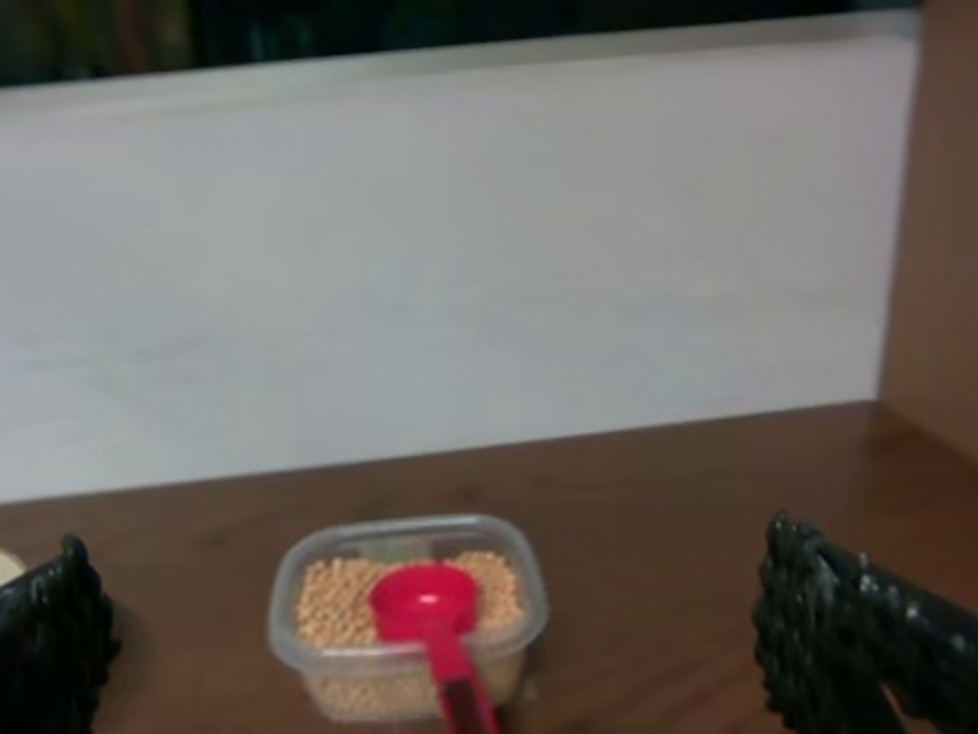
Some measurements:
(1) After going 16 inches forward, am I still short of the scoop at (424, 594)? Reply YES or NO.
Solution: NO
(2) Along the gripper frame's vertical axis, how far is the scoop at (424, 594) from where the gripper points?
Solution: 8.9 inches down
